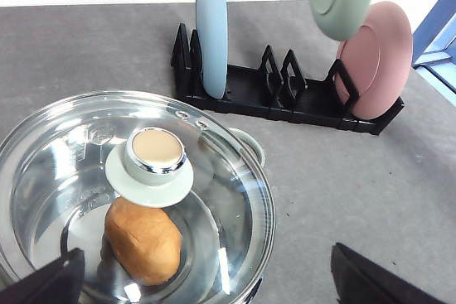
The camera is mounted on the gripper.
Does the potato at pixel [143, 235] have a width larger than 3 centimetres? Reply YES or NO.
YES
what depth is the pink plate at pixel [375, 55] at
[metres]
0.621
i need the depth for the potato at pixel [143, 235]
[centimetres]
34.4
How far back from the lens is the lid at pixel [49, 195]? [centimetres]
37.1
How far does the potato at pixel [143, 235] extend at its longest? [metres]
0.089
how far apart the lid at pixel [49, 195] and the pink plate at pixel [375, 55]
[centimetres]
53.6
